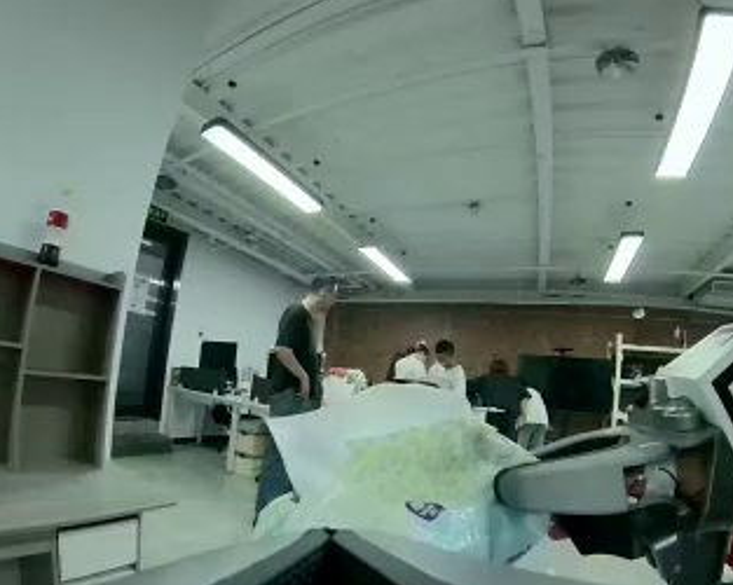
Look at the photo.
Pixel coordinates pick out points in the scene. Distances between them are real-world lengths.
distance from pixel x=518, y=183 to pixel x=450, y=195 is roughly 64cm
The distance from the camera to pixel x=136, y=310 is 361cm.
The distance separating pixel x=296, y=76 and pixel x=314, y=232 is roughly 240cm.
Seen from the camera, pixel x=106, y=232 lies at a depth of 101cm.
